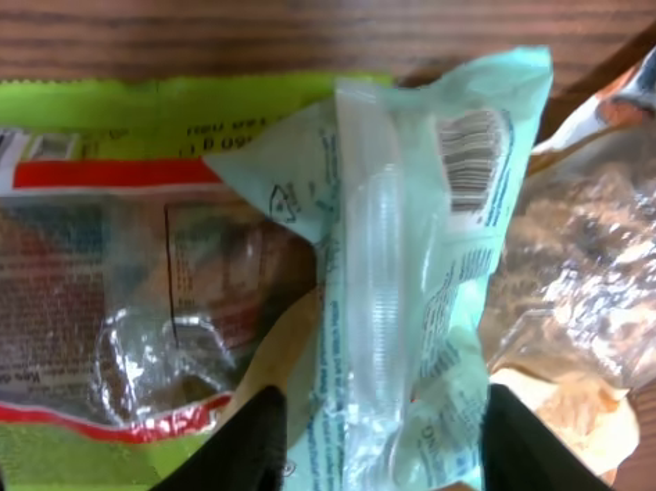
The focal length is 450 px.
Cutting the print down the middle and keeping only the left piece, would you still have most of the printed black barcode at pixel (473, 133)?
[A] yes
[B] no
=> B
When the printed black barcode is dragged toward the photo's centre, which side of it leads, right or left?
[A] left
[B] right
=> A
